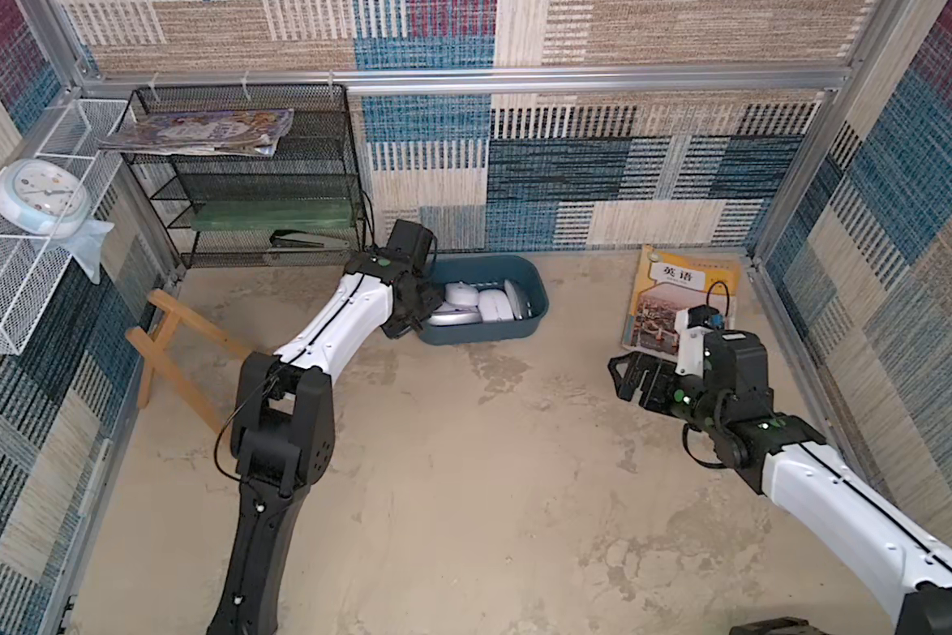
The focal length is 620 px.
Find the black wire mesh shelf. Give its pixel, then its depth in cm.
(300, 204), 113.8 cm
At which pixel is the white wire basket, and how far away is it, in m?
(50, 194), 0.767 m
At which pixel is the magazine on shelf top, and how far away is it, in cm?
(199, 127), 91.8 cm
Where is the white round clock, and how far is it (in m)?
(43, 195), 0.762 m
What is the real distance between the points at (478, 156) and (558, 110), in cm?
15.7
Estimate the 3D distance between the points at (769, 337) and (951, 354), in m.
0.313
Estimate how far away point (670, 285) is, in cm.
116.0
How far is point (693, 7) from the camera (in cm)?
89.3
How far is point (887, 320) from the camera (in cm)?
92.7
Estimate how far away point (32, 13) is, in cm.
84.0
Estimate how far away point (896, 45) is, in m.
0.885
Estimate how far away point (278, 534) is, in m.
0.646
